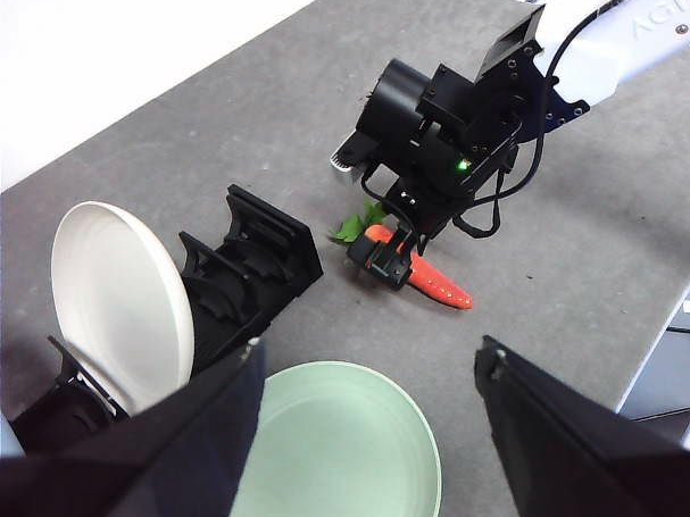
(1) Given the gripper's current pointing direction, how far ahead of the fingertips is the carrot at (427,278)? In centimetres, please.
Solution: 36.8 cm.
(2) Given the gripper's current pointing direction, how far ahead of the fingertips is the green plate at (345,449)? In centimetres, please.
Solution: 24.4 cm.
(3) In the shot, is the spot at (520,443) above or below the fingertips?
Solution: Below.
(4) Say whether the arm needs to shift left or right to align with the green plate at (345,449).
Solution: Left.
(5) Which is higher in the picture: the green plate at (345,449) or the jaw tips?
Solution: The jaw tips.
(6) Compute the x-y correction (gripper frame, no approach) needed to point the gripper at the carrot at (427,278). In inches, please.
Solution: 2.2 in to the right and 5.5 in down.
